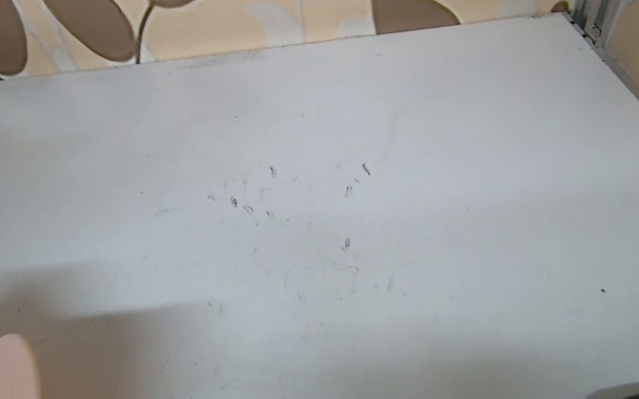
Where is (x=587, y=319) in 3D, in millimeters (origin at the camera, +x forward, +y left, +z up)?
(198, -139, -58)

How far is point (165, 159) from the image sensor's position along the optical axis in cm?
34.1

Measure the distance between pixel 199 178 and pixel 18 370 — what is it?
6.62 inches

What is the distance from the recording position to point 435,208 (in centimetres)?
26.5

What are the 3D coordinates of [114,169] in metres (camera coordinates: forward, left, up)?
(0.340, 0.158, 0.021)

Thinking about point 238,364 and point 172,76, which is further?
point 172,76

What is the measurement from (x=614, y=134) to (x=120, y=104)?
416mm

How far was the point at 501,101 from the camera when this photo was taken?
1.085 feet

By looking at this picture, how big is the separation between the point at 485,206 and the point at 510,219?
1.8 centimetres

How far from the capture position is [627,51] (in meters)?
0.40

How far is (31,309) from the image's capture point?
0.26 metres

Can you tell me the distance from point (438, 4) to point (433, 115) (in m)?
0.17

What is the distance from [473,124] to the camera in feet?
1.04

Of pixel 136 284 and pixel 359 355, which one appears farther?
pixel 136 284

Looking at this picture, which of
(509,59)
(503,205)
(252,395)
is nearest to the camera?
(252,395)

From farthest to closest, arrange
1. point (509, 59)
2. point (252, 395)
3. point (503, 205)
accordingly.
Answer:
point (509, 59), point (503, 205), point (252, 395)

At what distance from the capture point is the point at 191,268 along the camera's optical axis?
26.1cm

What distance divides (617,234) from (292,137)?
0.765 ft

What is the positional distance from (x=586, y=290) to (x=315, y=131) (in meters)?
0.22

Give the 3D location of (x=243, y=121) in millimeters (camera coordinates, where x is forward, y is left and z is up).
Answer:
(362, 62, 61)

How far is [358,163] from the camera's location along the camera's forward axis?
1.003 ft

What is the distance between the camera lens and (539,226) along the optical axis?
24.3cm

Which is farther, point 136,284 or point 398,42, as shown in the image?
point 398,42
